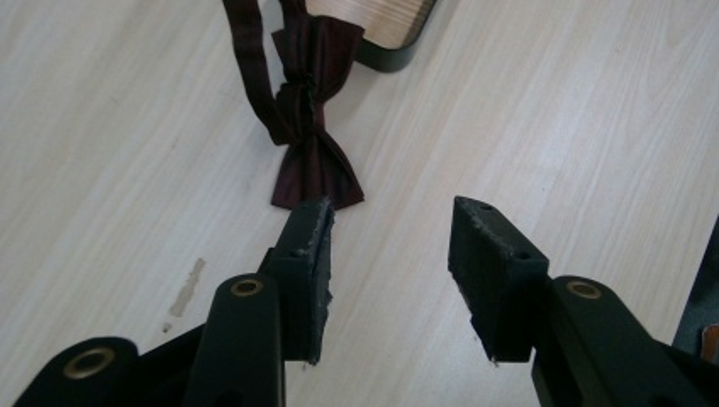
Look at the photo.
Between the point at column 382, row 238 and the point at column 207, row 236, what's the distance?
1) 202 millimetres 2) 112 millimetres
-> 2
whats closer to the camera the point at column 584, row 314 or the point at column 382, row 238
1) the point at column 584, row 314 2) the point at column 382, row 238
-> 1
Estimate depth: the point at column 618, row 51.
1) 119 millimetres 2) 56 millimetres 3) 255 millimetres
-> 3
distance camera the point at column 182, row 146
1) 872 millimetres 2) 128 millimetres 3) 460 millimetres 4) 243 millimetres
-> 4
